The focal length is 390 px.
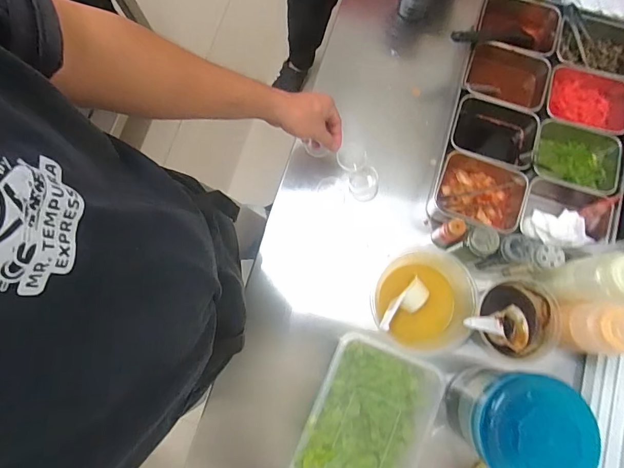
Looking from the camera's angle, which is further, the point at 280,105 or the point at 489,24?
the point at 489,24

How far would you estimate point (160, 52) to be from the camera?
40.5cm

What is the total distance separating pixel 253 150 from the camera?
134.5 cm

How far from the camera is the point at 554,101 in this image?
669 mm

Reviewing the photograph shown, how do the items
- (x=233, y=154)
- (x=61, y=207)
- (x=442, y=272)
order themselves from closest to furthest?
1. (x=61, y=207)
2. (x=442, y=272)
3. (x=233, y=154)

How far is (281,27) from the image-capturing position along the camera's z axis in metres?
1.708

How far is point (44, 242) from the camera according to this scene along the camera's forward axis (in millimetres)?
201

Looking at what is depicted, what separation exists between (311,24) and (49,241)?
1.229m

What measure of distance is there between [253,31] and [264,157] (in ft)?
2.460

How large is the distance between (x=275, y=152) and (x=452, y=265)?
0.867 metres

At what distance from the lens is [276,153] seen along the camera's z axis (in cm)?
133.1

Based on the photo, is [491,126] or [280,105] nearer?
[280,105]

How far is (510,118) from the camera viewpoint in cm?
64.4

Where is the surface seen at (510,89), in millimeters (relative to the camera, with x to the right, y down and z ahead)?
(353, -257, 696)

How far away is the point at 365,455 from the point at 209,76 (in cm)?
51.7

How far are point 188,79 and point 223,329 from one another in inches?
11.09

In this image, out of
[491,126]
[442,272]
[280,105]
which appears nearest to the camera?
[280,105]

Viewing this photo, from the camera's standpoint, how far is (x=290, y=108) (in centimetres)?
52.8

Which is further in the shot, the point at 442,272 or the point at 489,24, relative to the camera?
the point at 489,24

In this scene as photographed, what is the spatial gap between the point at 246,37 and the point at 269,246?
1.042 meters

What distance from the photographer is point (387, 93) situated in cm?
108.6

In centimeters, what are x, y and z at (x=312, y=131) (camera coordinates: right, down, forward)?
(0.1, -14.7, 55.9)

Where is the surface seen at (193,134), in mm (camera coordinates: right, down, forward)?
(-403, -337, 1330)
